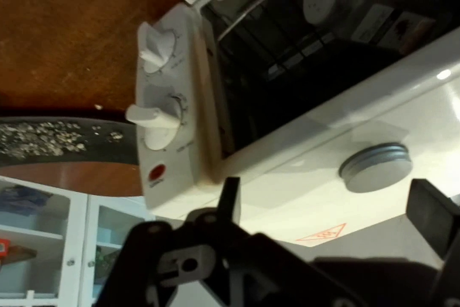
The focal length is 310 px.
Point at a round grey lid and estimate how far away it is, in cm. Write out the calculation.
Position in the image: (378, 175)
Edge pixels: (341, 179), (409, 156)
Apparent span = √((409 - 341)² + (179 - 156)²) = 72 px
Actual span ≈ 4.1 cm
Distance from the camera = focal length · actual span / apparent span = 310 · 4.1 / 72 = 17.7 cm
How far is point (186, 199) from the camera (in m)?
0.19
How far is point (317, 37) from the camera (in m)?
0.31
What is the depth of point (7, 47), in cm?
31.2
